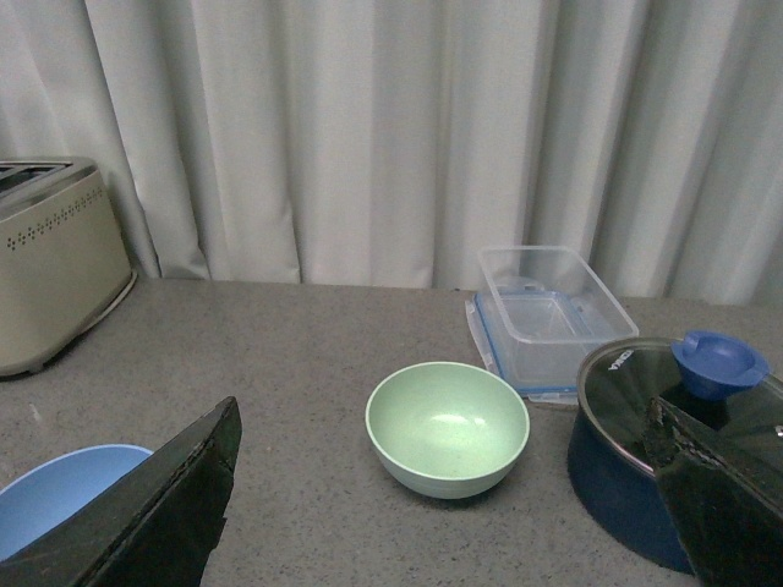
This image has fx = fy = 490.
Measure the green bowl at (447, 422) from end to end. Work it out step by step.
Physical span ≈ 13.1 cm
Edge pixels: (367, 430), (529, 430)
Span in pixels = 529 - 367 = 162 px
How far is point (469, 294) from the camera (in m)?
0.684
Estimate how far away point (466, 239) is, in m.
0.669
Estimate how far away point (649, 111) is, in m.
0.591
